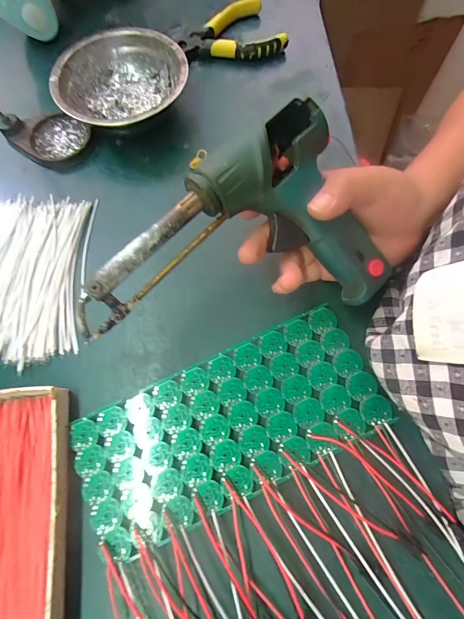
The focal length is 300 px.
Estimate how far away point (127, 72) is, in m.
0.277
